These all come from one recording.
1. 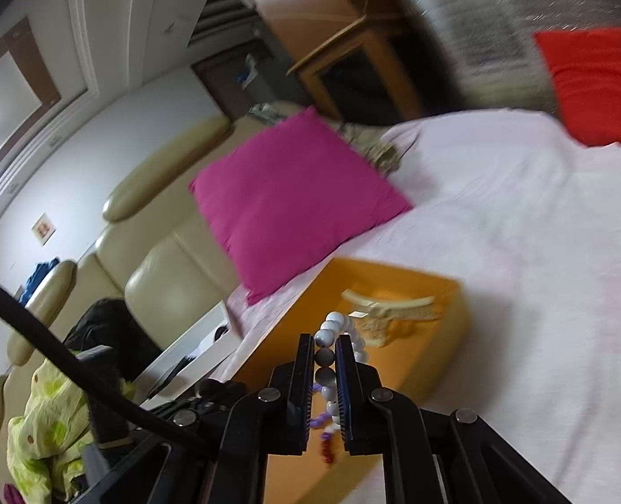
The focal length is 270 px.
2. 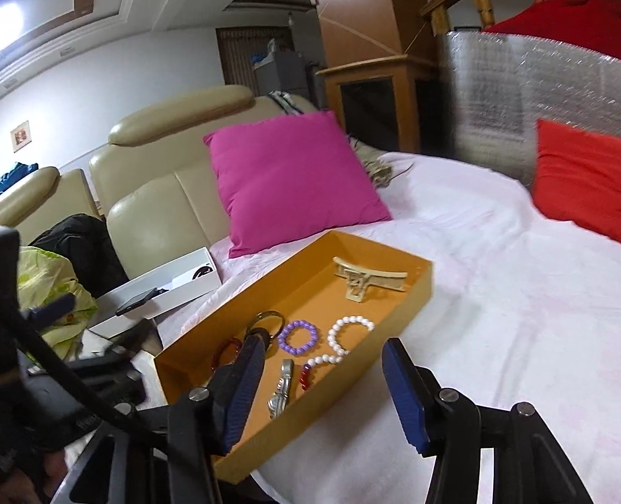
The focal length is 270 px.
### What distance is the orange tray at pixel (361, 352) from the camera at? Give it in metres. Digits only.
0.272

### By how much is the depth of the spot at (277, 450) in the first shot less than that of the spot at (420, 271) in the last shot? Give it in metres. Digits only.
0.293

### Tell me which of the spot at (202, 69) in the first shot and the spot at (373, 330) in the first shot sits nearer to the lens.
spot at (373, 330) in the first shot

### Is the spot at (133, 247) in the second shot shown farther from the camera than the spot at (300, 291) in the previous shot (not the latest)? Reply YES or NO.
YES

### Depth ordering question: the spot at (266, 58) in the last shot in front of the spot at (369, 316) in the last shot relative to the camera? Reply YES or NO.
NO

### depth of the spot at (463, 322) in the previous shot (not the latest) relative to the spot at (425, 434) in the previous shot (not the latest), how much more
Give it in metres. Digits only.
0.176

